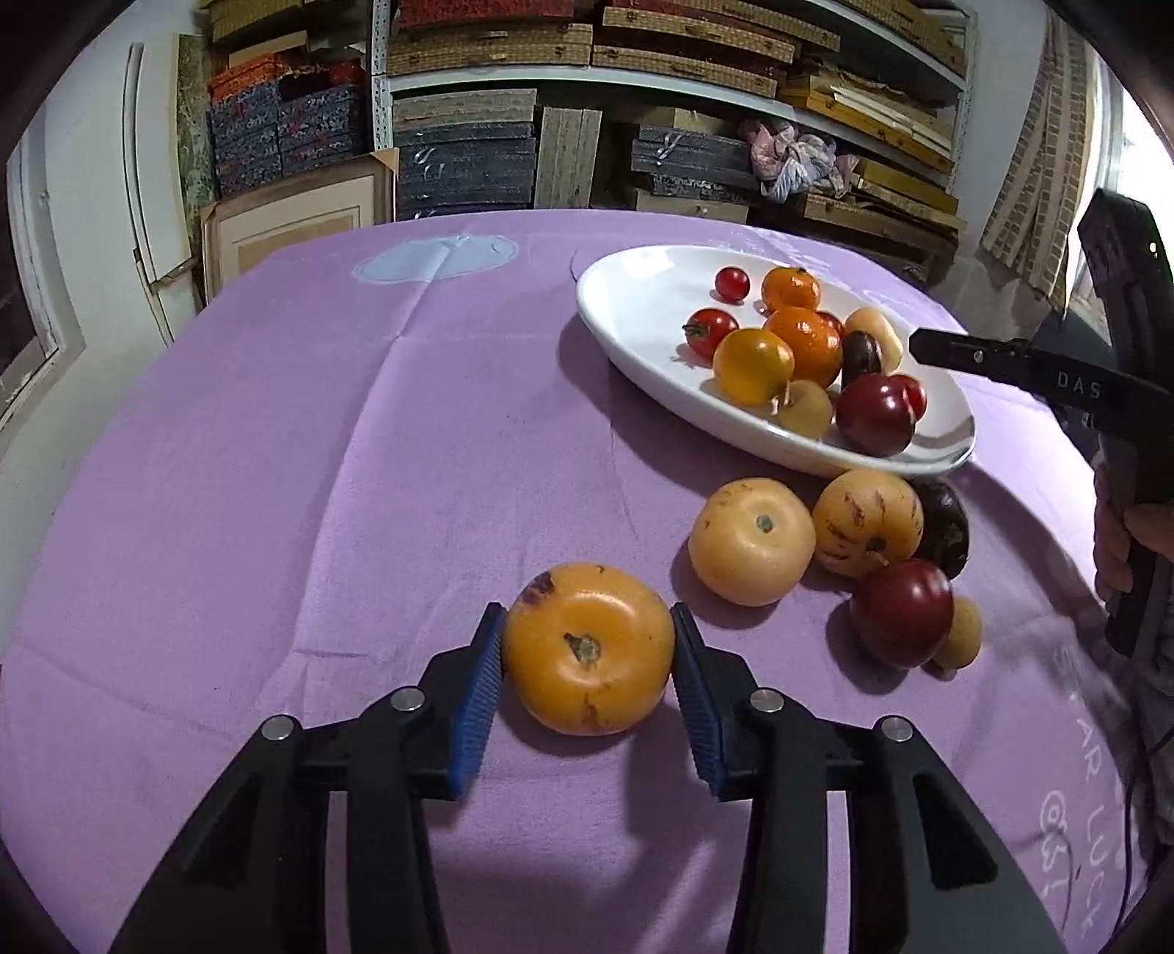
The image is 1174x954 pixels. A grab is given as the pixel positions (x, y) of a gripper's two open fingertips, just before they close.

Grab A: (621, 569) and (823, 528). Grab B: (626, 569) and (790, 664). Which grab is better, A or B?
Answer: A

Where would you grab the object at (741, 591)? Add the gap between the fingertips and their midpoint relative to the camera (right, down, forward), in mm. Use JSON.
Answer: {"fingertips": [[668, 517], [816, 605]], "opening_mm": 64, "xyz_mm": [55, 22, 155]}

